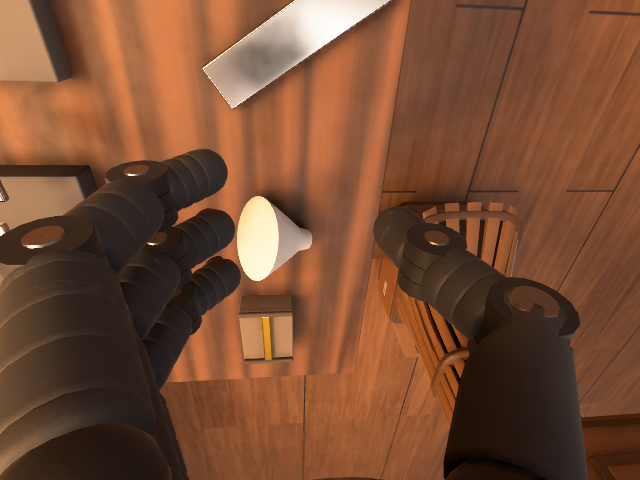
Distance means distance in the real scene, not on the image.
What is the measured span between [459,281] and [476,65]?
1070 millimetres

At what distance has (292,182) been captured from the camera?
1.091 ft

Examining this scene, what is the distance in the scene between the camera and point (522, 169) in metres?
1.160

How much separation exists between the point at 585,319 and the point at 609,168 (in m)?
0.801

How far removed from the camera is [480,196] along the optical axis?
120.5cm

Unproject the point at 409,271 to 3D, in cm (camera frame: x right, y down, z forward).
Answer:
(2.9, 1.0, 11.5)

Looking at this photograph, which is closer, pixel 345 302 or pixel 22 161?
pixel 22 161

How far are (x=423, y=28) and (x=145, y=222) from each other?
3.368 feet

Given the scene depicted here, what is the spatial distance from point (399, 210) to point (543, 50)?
1.134 m

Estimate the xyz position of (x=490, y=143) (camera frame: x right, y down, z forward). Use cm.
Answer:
(53.4, -30.2, 109.8)

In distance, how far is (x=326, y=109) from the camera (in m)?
0.297

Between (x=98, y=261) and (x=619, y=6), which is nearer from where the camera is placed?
(x=98, y=261)

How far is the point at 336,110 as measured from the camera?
0.979 feet

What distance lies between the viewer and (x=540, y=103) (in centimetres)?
104.0

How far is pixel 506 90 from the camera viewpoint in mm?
1010

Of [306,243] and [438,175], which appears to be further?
[438,175]

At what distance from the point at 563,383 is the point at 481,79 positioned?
1.111 meters

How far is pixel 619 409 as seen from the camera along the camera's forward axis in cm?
215.9

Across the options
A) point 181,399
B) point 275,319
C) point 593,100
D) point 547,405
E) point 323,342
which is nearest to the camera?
point 547,405

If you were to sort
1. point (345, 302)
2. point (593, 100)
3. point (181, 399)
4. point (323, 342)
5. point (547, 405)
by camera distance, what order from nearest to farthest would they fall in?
1. point (547, 405)
2. point (345, 302)
3. point (323, 342)
4. point (593, 100)
5. point (181, 399)

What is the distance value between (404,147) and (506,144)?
1.078 ft

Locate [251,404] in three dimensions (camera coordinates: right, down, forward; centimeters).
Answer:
(-34.9, 83.8, 178.5)

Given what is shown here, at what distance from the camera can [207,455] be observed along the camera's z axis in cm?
203.6
